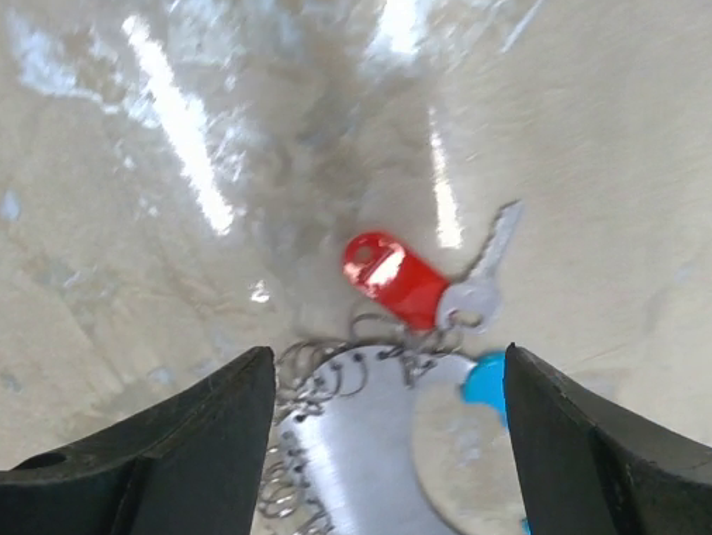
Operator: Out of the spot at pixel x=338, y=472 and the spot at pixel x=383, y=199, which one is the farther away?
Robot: the spot at pixel x=338, y=472
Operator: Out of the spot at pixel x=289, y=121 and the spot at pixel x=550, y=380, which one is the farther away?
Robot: the spot at pixel x=289, y=121
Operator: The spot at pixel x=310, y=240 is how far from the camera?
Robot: 7.5 inches
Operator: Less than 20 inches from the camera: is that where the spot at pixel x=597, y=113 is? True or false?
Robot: true
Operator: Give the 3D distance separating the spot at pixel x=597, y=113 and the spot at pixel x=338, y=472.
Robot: 6.9 inches
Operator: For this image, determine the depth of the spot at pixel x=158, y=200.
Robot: 7.2 inches
